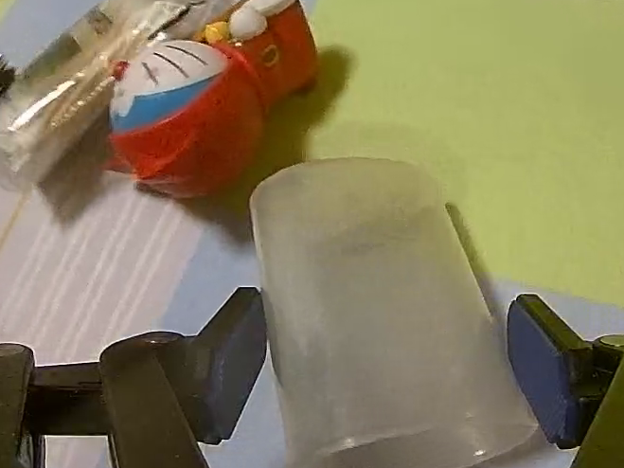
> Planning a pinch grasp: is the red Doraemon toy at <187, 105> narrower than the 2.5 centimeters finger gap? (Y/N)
N
